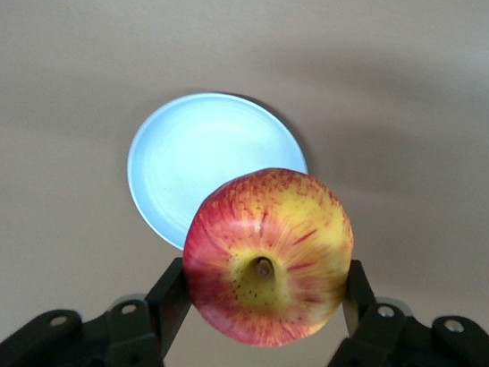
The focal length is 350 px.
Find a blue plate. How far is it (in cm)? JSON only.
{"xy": [207, 139], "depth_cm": 38.8}
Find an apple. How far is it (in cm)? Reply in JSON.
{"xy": [269, 243], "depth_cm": 12.5}
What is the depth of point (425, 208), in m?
0.417
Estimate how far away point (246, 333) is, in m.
0.136
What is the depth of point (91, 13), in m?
0.355
